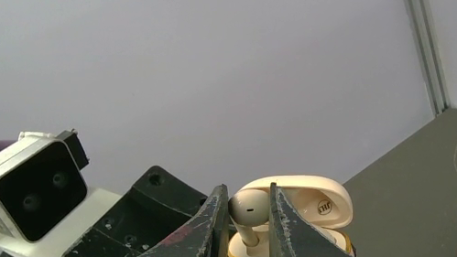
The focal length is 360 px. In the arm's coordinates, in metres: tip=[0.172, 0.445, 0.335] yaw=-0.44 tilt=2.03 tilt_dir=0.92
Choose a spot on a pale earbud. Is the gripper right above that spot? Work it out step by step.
Pale earbud: at (249, 204)
Going straight down, the gripper lands at: (251, 194)
Gap right in the picture ≈ -0.002 m
Gap up in the picture ≈ -0.002 m
Picture right, in the arm's axes = (cos(yaw), sin(yaw)) = (cos(-0.44), sin(-0.44)) = (0.905, -0.426)
Picture up, in the arm's axes = (-sin(yaw), cos(yaw)) = (0.426, 0.905)
Move = gap right × picture right + gap up × picture up = -0.002 × (0.905, -0.426) + (-0.002) × (0.426, 0.905) = (-0.003, -0.001) m
New position = tip + move = (0.172, 0.445) + (-0.003, -0.001) = (0.169, 0.444) m
Distance to move = √((-0.003)² + (-0.001)²) = 0.003 m
Lined up (within 0.02 m)? 0.003 < 0.02, so yes
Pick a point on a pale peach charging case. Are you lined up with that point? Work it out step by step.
Pale peach charging case: at (322, 202)
Going straight down, the gripper lands at: (251, 194)
Gap right in the picture ≈ 0.026 m
Gap up in the picture ≈ 0.001 m
Picture right, in the arm's axes = (cos(yaw), sin(yaw)) = (cos(-0.44), sin(-0.44)) = (0.905, -0.426)
Picture up, in the arm's axes = (-sin(yaw), cos(yaw)) = (0.426, 0.905)
Move = gap right × picture right + gap up × picture up = 0.026 × (0.905, -0.426) + 0.001 × (0.426, 0.905) = (0.024, -0.010) m
New position = tip + move = (0.172, 0.445) + (0.024, -0.010) = (0.196, 0.435) m
Distance to move = √(0.024² + (-0.010)²) = 0.026 m
Lined up (within 0.02 m)? 0.026 ≥ 0.02, so no
